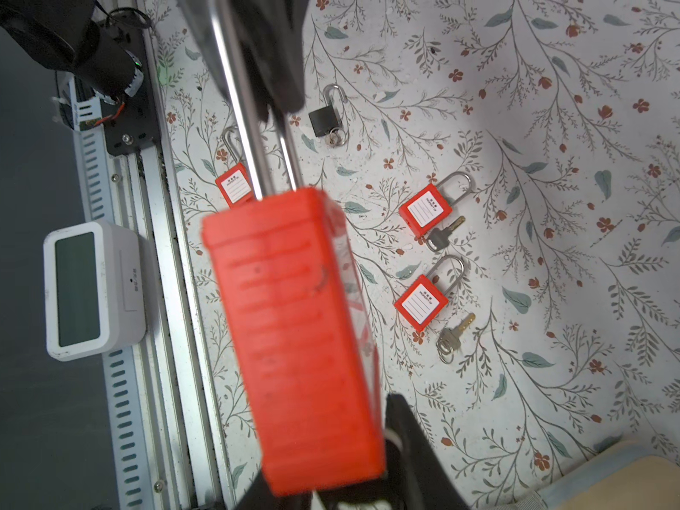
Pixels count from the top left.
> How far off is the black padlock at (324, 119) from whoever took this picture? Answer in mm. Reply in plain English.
Somewhere near 349 millimeters.
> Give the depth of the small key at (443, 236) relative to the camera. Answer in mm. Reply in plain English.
324 millimeters, roughly.
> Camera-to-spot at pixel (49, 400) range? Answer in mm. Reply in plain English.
Estimated at 365 millimeters.
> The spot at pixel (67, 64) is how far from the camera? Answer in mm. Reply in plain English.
Approximately 312 millimeters.
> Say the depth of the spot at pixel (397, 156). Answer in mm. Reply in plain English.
About 344 millimeters.
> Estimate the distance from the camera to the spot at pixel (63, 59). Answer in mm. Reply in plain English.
Its depth is about 304 millimeters.
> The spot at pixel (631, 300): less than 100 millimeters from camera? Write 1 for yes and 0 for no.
0
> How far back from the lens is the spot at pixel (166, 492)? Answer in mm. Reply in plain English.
The depth is 332 millimeters.
